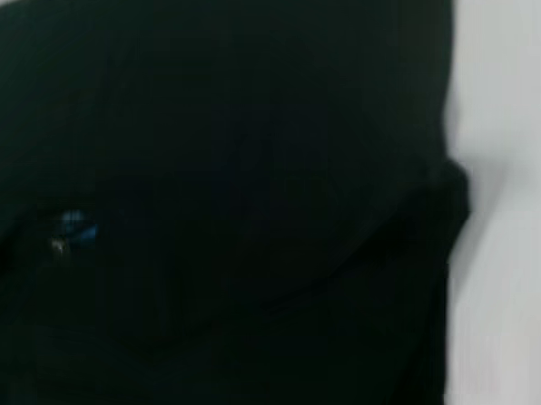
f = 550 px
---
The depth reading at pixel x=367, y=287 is twenty-eight centimetres.
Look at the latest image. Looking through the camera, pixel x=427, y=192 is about twenty-nine centimetres away.
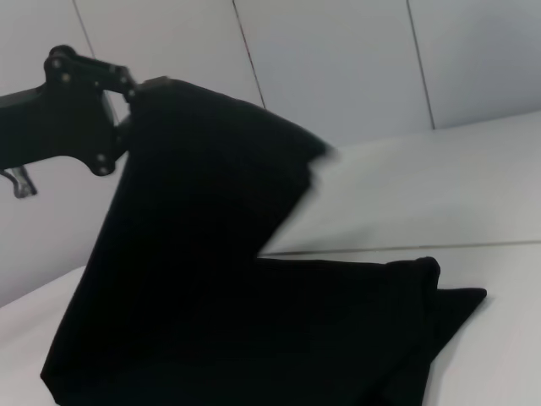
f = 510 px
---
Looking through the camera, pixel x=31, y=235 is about eighty-six centimetres away.
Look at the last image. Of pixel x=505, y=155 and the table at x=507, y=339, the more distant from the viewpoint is pixel x=505, y=155.
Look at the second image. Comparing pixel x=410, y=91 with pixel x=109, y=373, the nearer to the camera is pixel x=109, y=373.
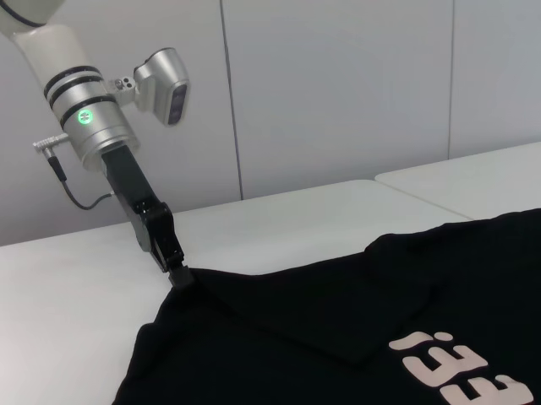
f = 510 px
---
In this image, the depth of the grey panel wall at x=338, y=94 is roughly eighty-six centimetres.
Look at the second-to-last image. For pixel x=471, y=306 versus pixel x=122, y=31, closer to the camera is pixel x=471, y=306.
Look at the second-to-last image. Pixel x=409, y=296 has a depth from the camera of forty centimetres.
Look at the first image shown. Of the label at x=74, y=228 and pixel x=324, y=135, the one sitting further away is the label at x=74, y=228.
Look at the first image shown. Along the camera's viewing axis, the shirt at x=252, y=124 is thirty-seven centimetres out.
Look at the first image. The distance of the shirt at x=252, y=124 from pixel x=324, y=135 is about six centimetres.
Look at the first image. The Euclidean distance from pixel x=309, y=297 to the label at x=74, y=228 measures twenty-one centimetres.
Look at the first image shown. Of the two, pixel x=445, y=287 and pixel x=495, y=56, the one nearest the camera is pixel x=445, y=287.
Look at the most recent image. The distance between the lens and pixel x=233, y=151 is eighty-four centimetres.
